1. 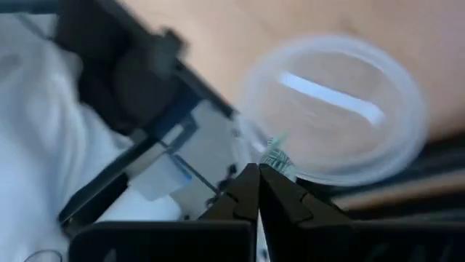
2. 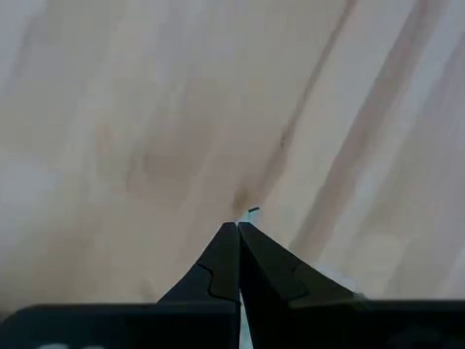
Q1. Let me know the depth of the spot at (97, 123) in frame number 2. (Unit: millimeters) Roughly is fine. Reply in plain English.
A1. Depth: 210 mm.

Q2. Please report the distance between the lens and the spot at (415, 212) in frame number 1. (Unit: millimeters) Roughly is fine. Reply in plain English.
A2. Its depth is about 212 mm.

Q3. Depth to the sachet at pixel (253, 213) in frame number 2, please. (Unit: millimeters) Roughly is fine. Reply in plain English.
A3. 240 mm.

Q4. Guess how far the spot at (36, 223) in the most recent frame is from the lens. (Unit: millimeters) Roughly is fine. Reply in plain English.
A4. 207 mm, roughly.

